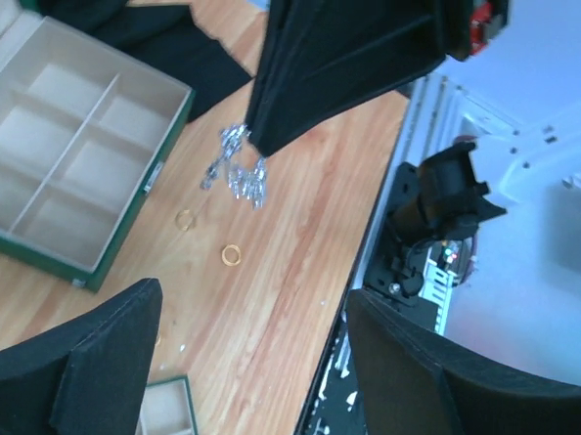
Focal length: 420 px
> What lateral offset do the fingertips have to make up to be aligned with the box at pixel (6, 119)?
From here, 0.262 metres left.
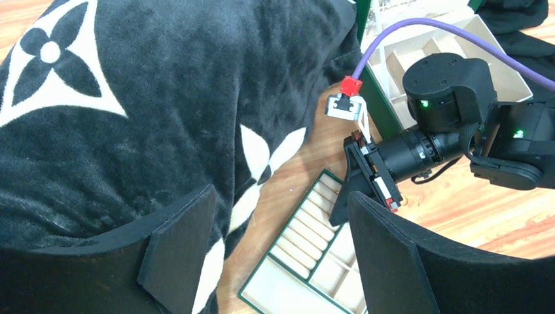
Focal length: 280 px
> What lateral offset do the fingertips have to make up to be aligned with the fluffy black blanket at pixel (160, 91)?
From here, 0.109 metres left.
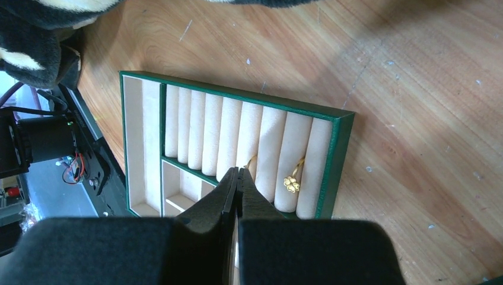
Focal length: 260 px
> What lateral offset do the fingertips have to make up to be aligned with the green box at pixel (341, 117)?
From here, 0.051 metres right.
